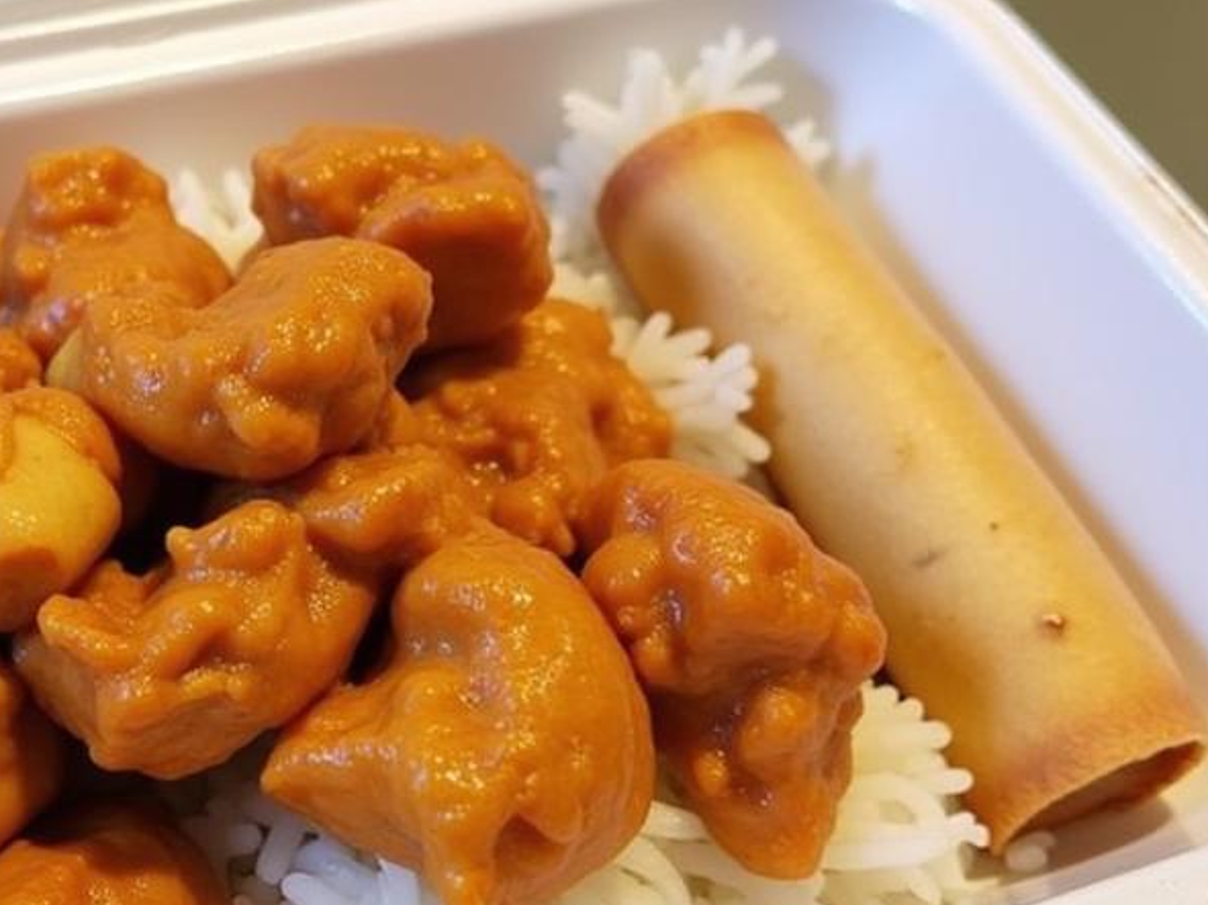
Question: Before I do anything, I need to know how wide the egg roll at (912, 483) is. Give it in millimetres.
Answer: 24 mm

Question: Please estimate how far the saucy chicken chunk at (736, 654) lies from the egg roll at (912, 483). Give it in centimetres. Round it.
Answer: 5 cm

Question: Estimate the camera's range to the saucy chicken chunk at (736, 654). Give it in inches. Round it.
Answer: 10 in

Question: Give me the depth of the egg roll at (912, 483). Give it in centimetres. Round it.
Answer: 29 cm

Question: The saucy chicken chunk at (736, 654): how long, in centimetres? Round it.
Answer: 4 cm

